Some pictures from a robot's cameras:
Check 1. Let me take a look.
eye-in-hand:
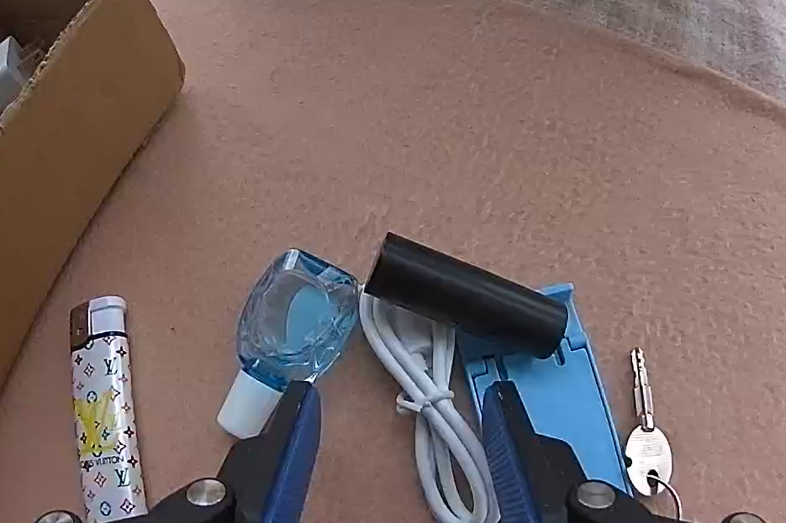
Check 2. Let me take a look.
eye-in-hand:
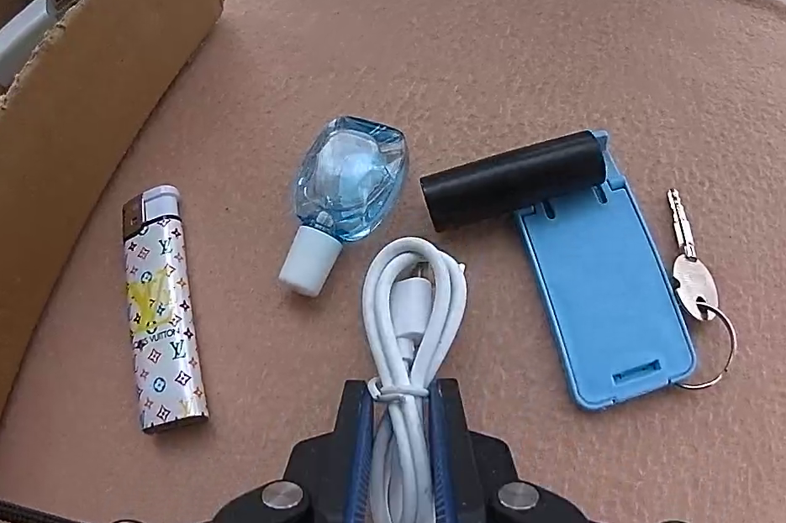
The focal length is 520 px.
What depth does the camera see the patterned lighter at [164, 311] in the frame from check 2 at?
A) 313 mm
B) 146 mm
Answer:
B)
